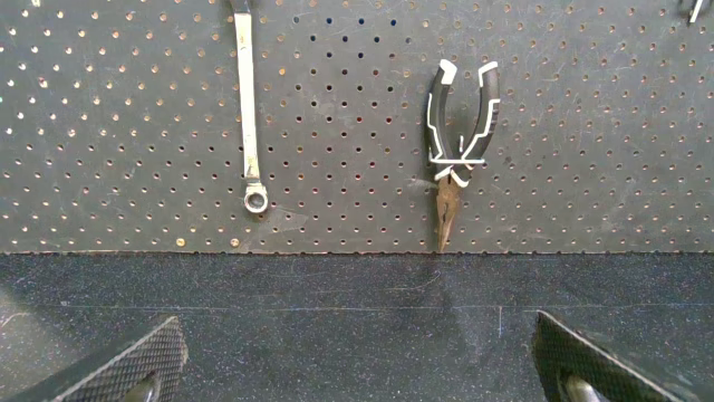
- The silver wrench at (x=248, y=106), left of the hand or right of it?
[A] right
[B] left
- B
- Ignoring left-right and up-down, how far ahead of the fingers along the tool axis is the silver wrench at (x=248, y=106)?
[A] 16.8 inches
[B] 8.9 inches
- B
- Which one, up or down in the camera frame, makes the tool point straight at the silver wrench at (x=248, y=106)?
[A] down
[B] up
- B
